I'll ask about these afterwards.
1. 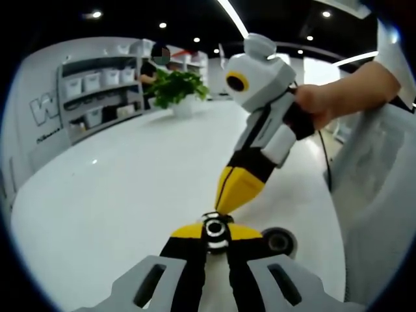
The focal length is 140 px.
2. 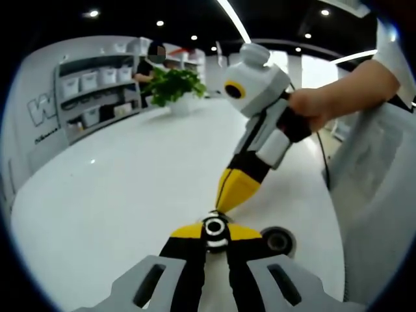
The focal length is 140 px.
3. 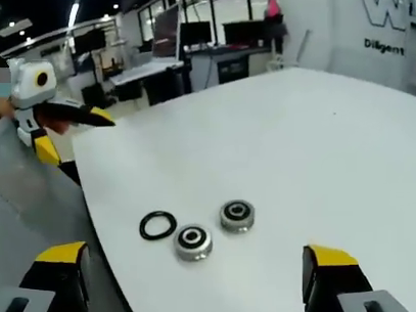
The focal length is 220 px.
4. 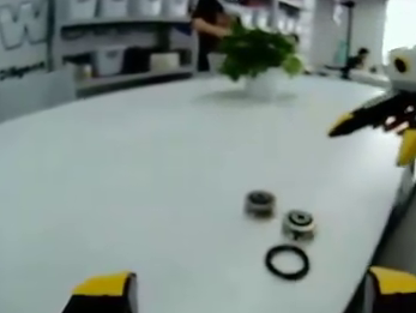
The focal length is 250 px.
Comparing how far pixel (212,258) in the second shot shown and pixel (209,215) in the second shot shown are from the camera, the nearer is pixel (212,258) in the second shot shown.
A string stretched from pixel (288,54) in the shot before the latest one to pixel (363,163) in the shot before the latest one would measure 90.6 in.
